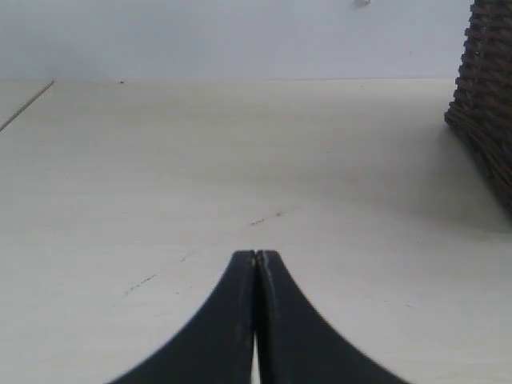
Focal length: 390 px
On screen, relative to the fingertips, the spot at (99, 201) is higher.
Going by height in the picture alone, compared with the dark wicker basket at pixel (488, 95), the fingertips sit lower.
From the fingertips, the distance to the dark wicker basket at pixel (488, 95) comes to 43.4 centimetres.
